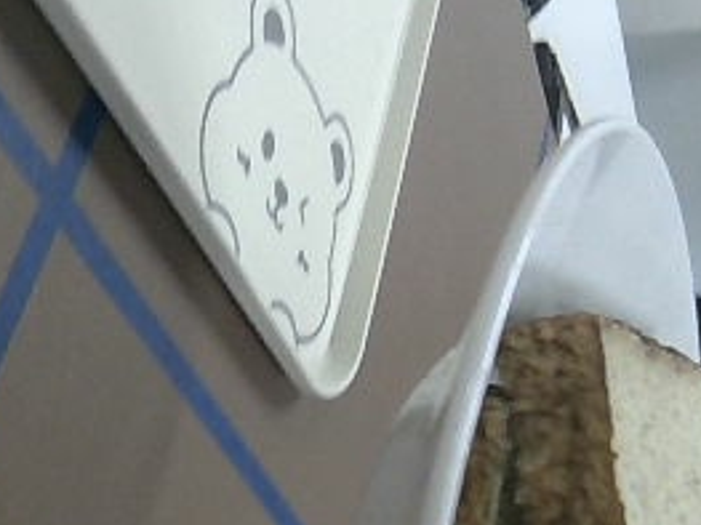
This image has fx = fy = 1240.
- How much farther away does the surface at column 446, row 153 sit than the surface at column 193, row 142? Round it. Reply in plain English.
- Looks like 10 inches.
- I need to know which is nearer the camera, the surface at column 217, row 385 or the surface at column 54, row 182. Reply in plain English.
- The surface at column 54, row 182 is closer to the camera.
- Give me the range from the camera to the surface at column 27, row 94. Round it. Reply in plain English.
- Looks like 12 inches.
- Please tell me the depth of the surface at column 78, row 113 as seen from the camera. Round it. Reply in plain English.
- I'd say 13 inches.
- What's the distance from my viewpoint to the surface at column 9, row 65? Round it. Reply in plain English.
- Maybe 12 inches.
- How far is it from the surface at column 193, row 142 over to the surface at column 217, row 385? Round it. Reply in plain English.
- About 3 inches, straight-line.
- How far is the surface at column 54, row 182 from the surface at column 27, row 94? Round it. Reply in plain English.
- Estimated: 1 inch.
